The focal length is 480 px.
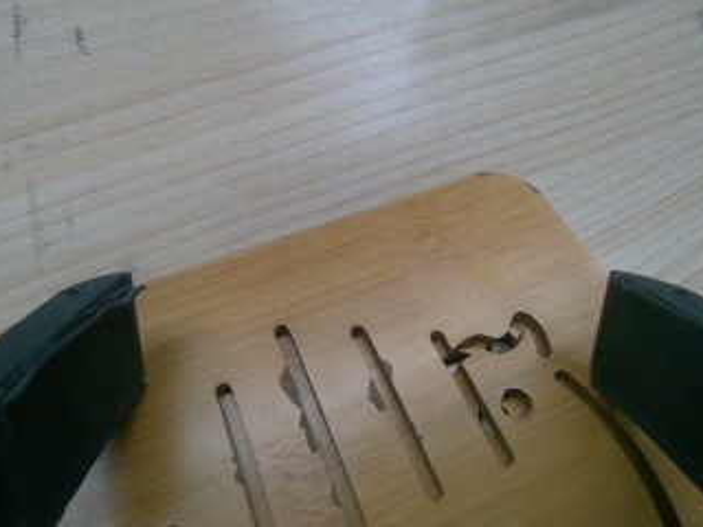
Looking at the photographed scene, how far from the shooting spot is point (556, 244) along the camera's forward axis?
119 mm

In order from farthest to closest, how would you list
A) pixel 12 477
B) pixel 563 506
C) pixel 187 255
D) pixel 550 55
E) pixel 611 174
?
pixel 550 55
pixel 611 174
pixel 187 255
pixel 563 506
pixel 12 477

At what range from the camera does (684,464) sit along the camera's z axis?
0.239ft

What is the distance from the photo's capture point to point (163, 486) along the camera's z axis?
87mm

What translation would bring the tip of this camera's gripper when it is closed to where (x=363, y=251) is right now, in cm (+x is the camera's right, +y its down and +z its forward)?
(0.2, -1.0, 0.2)

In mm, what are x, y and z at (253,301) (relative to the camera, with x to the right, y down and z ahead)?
(-22, 9, 107)

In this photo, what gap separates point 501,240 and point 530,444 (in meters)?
0.047

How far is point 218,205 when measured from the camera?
0.424 feet

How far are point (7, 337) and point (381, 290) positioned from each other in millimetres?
73

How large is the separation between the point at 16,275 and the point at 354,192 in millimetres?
91

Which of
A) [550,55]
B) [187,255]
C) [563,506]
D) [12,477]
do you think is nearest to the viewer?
[12,477]

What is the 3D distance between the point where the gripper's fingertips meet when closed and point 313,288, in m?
0.011

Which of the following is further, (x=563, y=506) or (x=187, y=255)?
(x=187, y=255)

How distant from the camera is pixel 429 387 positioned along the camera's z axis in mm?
100

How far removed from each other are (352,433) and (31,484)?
0.056 metres

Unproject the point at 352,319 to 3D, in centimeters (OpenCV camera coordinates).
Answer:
(0.0, 1.2, 10.7)

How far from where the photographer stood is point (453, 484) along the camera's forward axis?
0.092 m

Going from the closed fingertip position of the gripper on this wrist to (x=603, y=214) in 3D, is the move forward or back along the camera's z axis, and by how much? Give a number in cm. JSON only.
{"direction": "forward", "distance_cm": 2.1}

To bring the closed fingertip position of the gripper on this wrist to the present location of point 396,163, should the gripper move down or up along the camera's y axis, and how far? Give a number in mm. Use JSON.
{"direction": "up", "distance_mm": 37}

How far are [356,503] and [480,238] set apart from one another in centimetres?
6.7

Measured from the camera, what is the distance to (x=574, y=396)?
4.01 inches

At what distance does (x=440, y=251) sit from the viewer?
117 mm

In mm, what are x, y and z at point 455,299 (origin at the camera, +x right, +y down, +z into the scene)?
(24, 8, 111)

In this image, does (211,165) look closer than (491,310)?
No

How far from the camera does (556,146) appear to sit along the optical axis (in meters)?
0.147

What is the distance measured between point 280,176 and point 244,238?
0.022 meters

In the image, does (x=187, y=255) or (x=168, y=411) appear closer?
(x=168, y=411)
